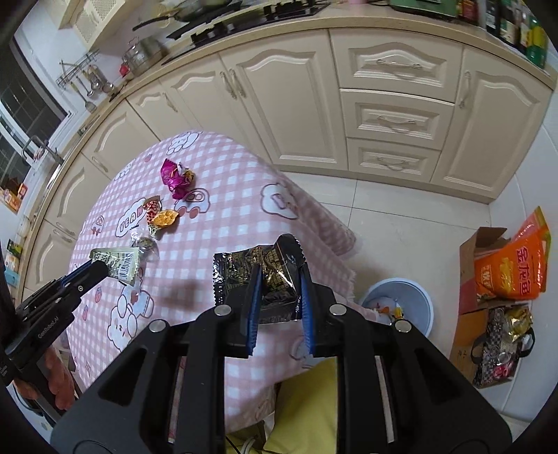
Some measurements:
pixel 428,112 range from camera (inches): 21
pixel 219,115 distance from viewpoint (inches): 36
closest between pixel 247,80 and pixel 311,74: pixel 311,74
pixel 129,141 observed depth (inches): 41
pixel 258,125 z distance from camera (inches): 36
range to pixel 125,66 (inches): 41
